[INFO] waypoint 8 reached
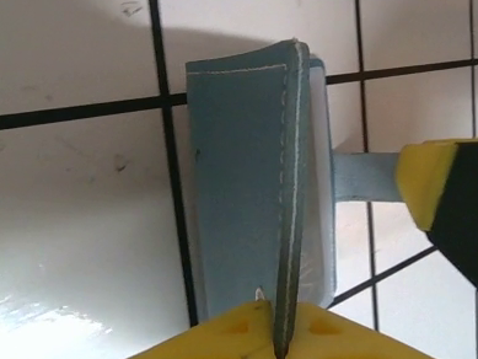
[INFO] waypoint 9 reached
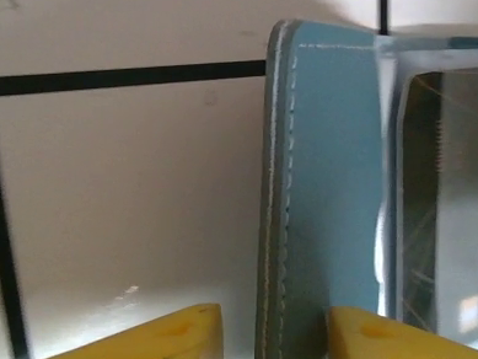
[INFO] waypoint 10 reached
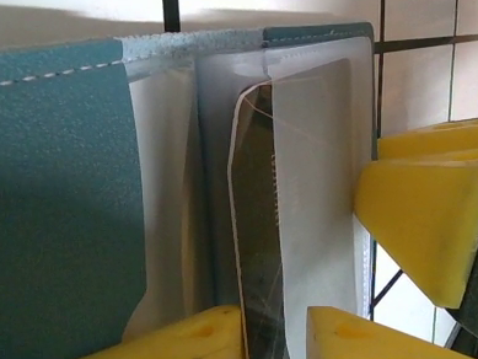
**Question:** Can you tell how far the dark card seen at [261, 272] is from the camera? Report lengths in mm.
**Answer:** About 96 millimetres from the camera.

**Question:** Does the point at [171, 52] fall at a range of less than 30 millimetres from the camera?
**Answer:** No.

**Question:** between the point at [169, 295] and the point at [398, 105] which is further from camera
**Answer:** the point at [398, 105]

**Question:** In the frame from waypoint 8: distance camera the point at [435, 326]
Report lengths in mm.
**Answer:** Maybe 280 millimetres.

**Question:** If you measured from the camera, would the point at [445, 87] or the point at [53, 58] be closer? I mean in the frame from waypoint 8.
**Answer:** Pretty sure it's the point at [53, 58].

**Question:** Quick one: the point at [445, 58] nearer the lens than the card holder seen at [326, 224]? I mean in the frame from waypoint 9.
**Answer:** No.

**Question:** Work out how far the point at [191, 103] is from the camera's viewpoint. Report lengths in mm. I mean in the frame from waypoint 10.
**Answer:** Approximately 86 millimetres.

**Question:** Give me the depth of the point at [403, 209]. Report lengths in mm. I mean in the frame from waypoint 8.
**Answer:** About 248 millimetres.

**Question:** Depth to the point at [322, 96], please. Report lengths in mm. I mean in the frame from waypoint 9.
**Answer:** Maybe 92 millimetres.

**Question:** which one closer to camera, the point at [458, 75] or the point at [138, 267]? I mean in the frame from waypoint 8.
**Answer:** Looks like the point at [138, 267].

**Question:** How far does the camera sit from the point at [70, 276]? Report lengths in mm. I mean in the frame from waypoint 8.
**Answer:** Estimated at 151 millimetres.

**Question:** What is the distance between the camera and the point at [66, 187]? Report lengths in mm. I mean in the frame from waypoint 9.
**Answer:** I'd estimate 106 millimetres.

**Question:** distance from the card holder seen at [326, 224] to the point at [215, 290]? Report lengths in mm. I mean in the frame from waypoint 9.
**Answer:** About 43 millimetres.

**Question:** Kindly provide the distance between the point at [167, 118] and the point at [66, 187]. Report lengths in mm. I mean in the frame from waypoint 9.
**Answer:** It comes to 26 millimetres.

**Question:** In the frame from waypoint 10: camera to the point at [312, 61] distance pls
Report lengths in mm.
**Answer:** It's about 113 millimetres away.

